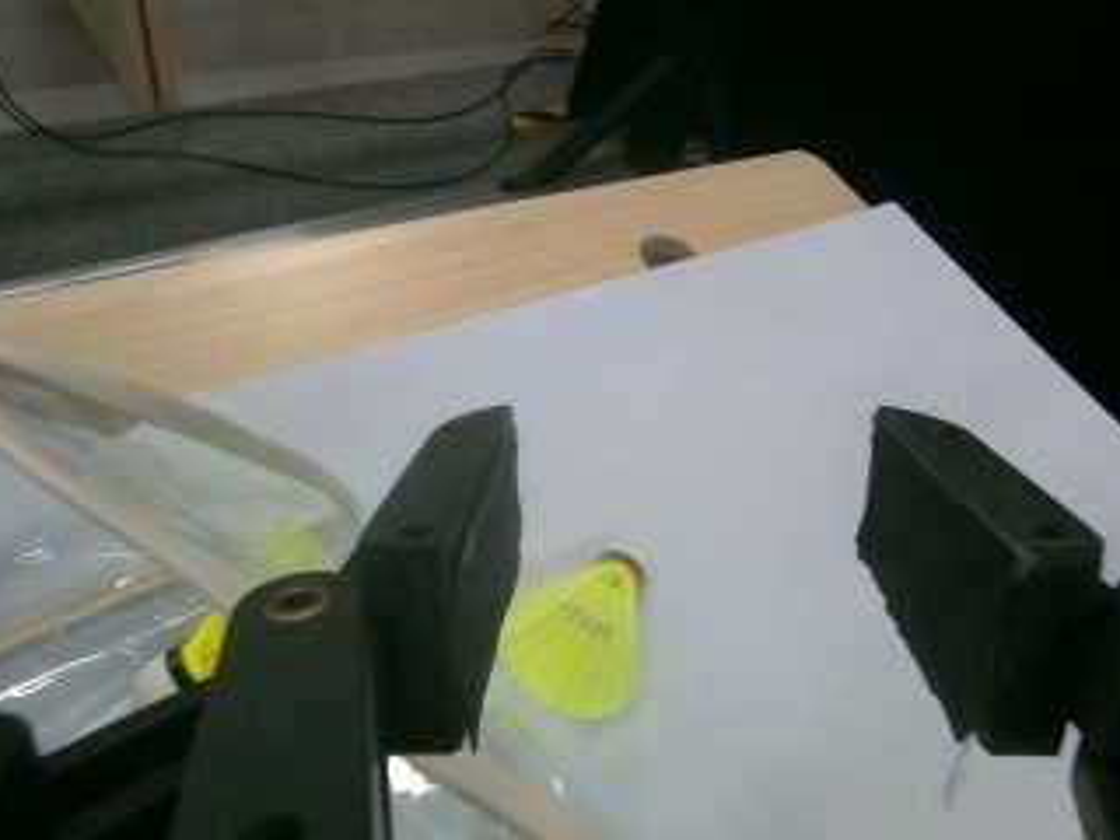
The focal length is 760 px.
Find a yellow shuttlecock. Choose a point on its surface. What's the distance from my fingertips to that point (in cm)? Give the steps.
Where the fingertips would meet: at (686, 464), depth ≈ 11.2 cm
Yellow shuttlecock: at (568, 645), depth ≈ 33.7 cm
Ahead = object depth - fingertip depth = 33.7 - 11.2 = 22.5 cm
Right of the fingertips ≈ -3.1 cm
Down from the fingertips ≈ 9.4 cm
Total distance = √(ahead² + right² + down²) = √(22.5² + (-3.1)² + 9.4²) = 24.6 cm
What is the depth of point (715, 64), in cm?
152.3
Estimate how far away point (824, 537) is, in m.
0.43
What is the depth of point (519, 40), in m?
1.92
